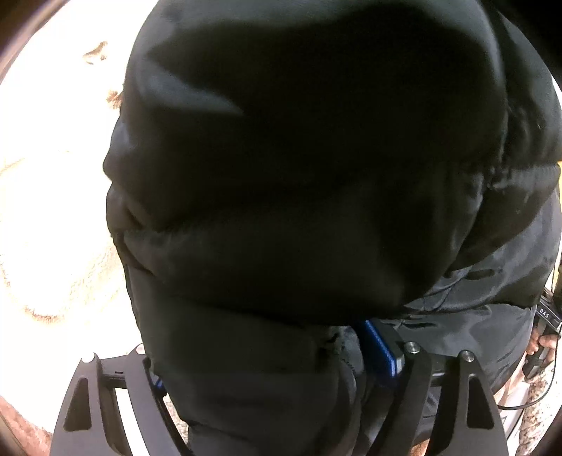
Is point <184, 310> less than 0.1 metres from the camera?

Yes

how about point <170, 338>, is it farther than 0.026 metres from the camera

Yes

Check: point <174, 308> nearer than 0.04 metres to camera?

No

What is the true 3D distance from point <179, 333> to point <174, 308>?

Roughly 0.009 metres.

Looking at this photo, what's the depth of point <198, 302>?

Close to 0.064 metres.

